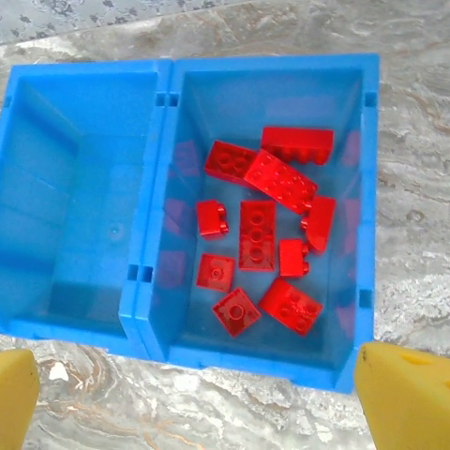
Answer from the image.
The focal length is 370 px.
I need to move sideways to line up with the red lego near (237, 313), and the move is 4.1 cm to the right.
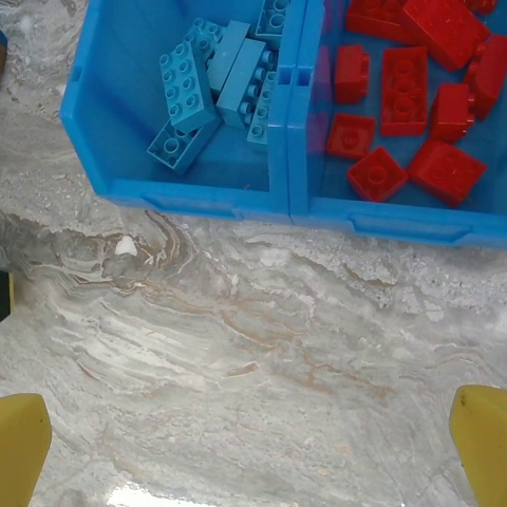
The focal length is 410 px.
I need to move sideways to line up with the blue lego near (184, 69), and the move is 4.9 cm to the left.
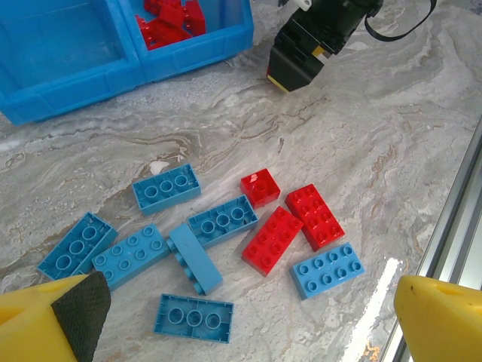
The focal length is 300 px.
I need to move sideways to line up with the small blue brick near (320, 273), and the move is 6.8 cm to the right.
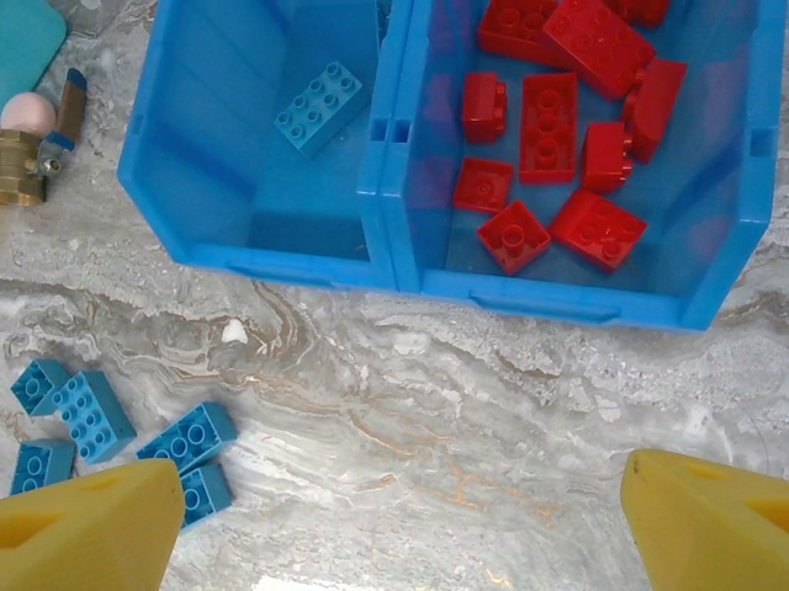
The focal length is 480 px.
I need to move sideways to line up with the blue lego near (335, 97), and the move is 4.2 cm to the left.
